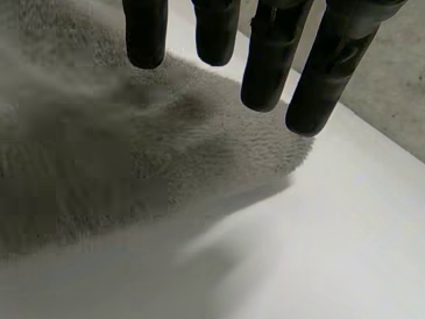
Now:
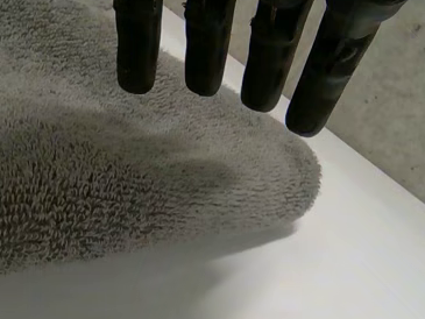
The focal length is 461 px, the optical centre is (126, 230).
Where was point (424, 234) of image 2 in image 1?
[404, 179]
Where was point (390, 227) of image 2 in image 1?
[370, 174]
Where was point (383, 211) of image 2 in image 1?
[363, 158]
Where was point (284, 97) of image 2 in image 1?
hidden
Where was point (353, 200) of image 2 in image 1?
[333, 149]
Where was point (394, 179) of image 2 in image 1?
[375, 128]
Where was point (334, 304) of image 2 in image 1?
[312, 248]
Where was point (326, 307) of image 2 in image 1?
[304, 251]
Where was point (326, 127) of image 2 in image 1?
hidden
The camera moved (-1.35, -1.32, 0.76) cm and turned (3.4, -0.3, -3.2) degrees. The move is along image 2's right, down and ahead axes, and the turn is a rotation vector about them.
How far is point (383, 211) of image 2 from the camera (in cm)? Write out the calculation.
Same point in image 1: (363, 158)
Lens distortion: small
With the camera's turn undone = (363, 158) rotated by (-3.4, 0.3, 3.2) degrees = (367, 199)
Shift in x = 367 − 383 = -16 px
Pixels from centre = 367 − 126 = 241 px
Depth = (focal length × move right − pixels from centre × move ahead) ÷ shift = (461 × (-1.35) − 241 × 0.76) ÷ (-16) = (-622.35 − 183.16) ÷ (-16) = -805.51 ÷ (-16) = 50.3 cm
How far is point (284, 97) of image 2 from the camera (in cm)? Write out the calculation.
Same point in image 1: hidden, so can't triangulate
Depth by eye ≈ 65.0 cm
